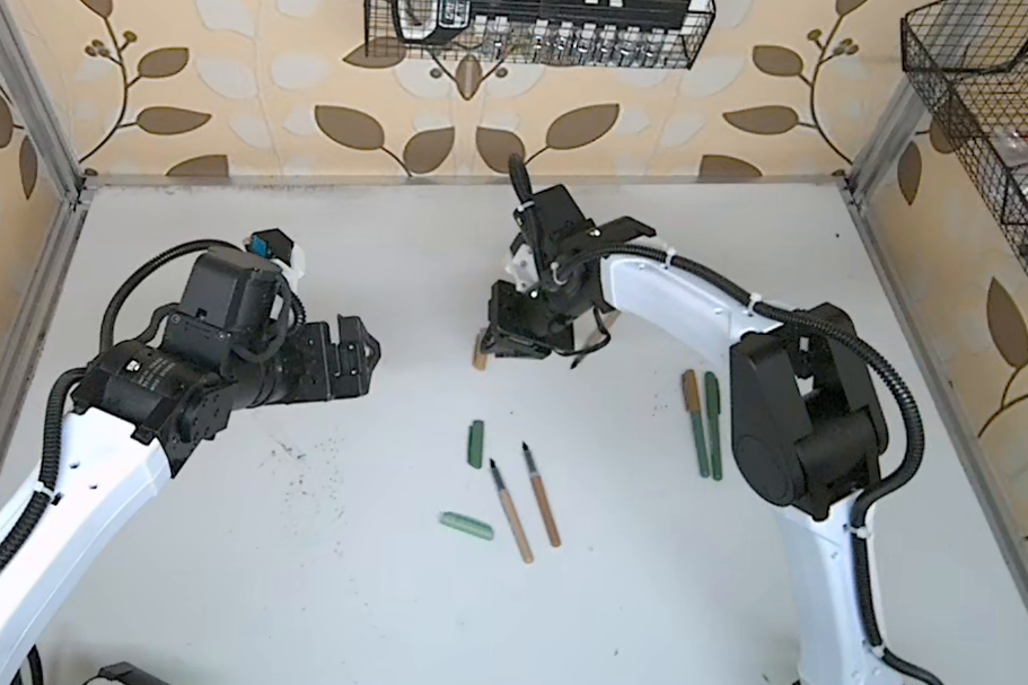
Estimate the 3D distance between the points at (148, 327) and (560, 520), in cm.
52.9
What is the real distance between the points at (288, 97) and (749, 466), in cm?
80.3
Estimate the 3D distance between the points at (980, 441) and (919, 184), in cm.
35.8
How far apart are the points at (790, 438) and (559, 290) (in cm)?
26.6
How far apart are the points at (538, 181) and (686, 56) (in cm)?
37.7
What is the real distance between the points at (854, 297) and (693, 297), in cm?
57.2
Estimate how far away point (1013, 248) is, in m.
0.744
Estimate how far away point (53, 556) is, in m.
0.452
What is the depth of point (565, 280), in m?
0.775
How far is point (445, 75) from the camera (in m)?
1.137
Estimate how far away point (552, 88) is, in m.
1.147
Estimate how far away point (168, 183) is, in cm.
126.7
